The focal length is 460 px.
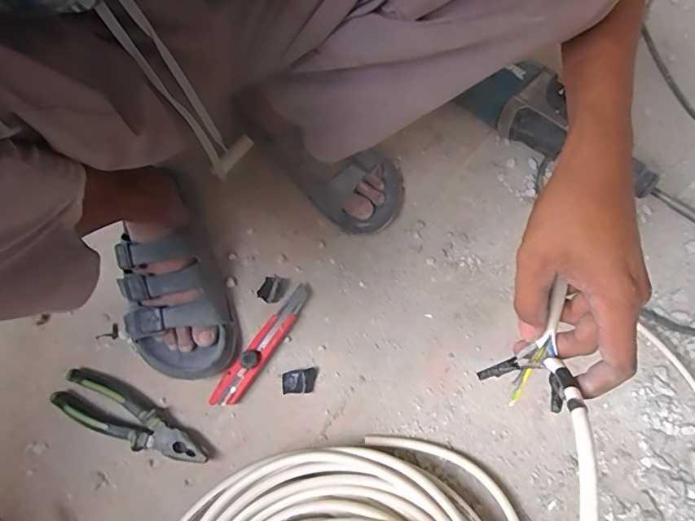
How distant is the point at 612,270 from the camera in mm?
253

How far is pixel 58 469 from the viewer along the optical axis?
548 millimetres

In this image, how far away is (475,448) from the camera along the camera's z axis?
20.23 inches

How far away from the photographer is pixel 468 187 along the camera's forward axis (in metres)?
0.61

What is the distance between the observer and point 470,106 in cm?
63.3

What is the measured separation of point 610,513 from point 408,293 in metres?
0.32

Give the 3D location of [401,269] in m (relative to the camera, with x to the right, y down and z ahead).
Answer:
(0.070, 0.012, 0.587)

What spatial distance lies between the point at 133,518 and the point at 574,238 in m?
0.54

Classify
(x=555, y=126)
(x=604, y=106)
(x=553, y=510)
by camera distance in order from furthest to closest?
(x=555, y=126)
(x=553, y=510)
(x=604, y=106)

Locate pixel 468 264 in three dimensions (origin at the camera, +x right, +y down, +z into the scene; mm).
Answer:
(154, 6, 579)

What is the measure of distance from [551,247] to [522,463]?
0.34 metres

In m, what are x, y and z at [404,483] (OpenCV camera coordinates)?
(0.059, 0.228, 0.472)

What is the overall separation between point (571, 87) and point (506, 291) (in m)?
0.32

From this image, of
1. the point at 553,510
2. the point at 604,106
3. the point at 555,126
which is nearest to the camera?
the point at 604,106

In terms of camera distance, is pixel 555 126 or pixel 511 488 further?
pixel 555 126

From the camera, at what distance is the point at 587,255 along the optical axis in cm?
26.0

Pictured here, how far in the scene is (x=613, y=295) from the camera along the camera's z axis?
25.1 centimetres

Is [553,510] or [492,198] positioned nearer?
[553,510]

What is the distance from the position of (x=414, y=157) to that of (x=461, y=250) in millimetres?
147

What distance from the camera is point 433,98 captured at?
37.7cm

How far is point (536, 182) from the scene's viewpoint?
0.60 meters

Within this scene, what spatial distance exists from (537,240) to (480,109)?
400mm
